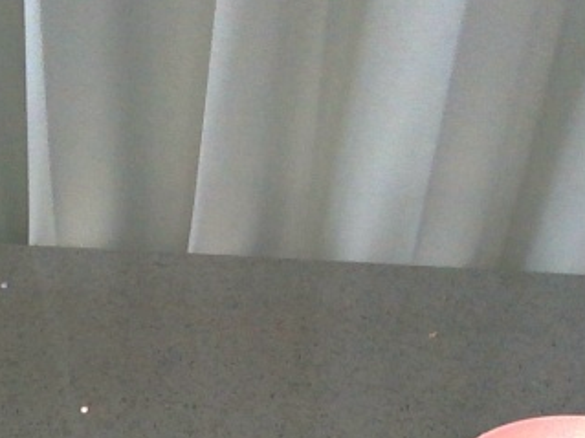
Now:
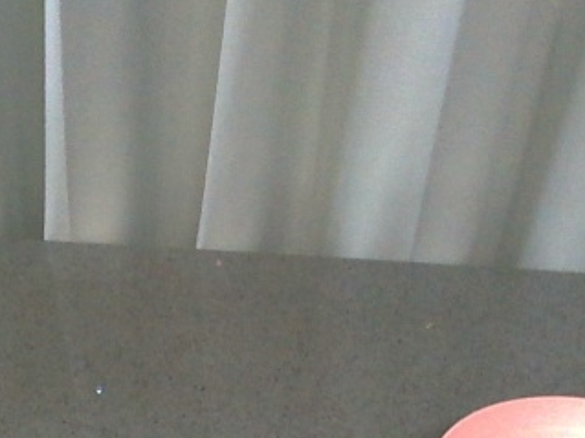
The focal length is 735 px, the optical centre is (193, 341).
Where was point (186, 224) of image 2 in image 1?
[176, 227]
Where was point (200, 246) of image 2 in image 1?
[192, 250]
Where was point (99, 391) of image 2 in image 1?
[84, 410]
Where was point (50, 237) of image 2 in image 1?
[35, 242]
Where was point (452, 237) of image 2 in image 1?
[454, 239]
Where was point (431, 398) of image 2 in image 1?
[436, 415]
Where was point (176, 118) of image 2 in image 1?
[165, 116]
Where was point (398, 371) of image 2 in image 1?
[401, 385]
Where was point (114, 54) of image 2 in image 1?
[98, 50]
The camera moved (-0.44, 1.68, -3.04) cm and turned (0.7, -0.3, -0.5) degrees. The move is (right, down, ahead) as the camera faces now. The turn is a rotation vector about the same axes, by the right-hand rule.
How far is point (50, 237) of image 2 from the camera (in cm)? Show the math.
Match in image 1: (35, 242)
Lens distortion: small
Without the rotation = (35, 242) rotated by (-0.7, 0.3, 0.5) degrees = (40, 250)
Disparity in y = 250 - 237 = 13 px
Pixels from centre = 250 - 341 = -91 px
Depth = (focal length × move down - pixels from centre × move ahead) / disparity = (735 × 1.68 - (-91) × (-3.04)) / 13 = (1234.8 - 276.64) / 13 = 958.16 / 13 = 73.7 cm
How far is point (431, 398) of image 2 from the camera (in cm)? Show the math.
Match in image 1: (436, 415)
Lens distortion: small
Without the rotation = (436, 415) rotated by (-0.7, 0.3, 0.5) degrees = (440, 426)
Disparity in y = 426 - 398 = 28 px
Pixels from centre = 426 - 341 = 85 px
Depth = (focal length × move down - pixels from centre × move ahead) / disparity = (735 × 1.68 - 85 × (-3.04)) / 28 = (1234.8 - (-258.4)) / 28 = 1493.2 / 28 = 53.3 cm
